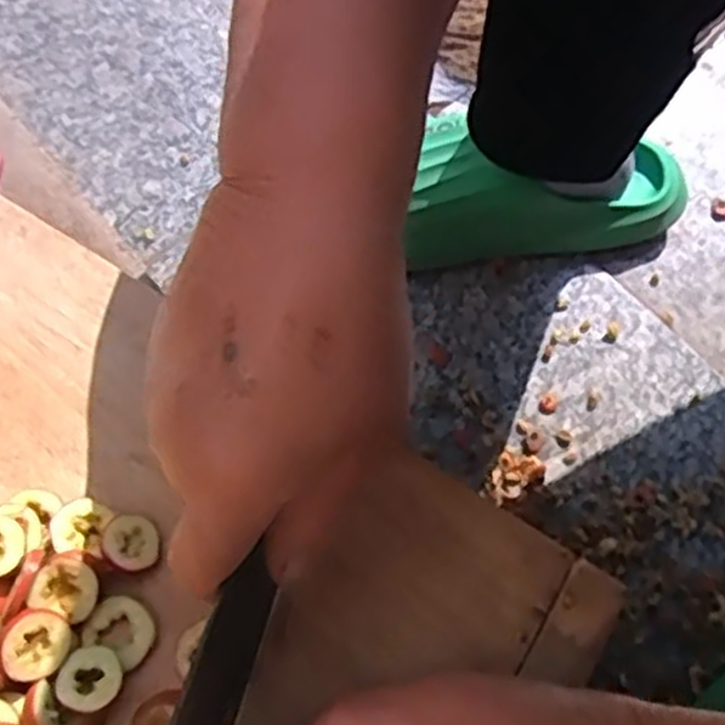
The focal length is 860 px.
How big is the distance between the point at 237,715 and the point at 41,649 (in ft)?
0.236

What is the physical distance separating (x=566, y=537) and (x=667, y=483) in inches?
3.27

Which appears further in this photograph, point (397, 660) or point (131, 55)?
point (131, 55)

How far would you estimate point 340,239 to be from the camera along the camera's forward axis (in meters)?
0.234

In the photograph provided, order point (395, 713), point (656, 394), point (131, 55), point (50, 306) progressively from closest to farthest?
point (395, 713) → point (50, 306) → point (656, 394) → point (131, 55)

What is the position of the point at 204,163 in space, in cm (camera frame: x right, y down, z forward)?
(-12.7, -15.9, 68.2)

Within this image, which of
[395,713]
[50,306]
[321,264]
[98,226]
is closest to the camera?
[321,264]

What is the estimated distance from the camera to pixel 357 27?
24.8 centimetres

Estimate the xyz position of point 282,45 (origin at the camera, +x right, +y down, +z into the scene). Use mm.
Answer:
(-23, -92, 248)

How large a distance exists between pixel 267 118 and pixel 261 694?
201 millimetres

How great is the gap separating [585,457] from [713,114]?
33.2cm

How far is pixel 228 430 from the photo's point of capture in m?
0.235

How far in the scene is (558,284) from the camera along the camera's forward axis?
2.134 ft

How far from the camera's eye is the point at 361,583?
331 mm

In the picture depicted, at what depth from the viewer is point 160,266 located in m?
0.640

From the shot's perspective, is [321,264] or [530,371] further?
[530,371]

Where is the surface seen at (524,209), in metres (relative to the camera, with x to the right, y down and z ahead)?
(0.116, -0.110, 0.619)

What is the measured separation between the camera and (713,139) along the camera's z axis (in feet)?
2.344

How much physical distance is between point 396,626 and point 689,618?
0.301m

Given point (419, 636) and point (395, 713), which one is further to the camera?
point (419, 636)

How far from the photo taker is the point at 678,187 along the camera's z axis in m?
0.647

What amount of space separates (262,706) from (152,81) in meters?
0.557

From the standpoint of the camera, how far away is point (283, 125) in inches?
9.40
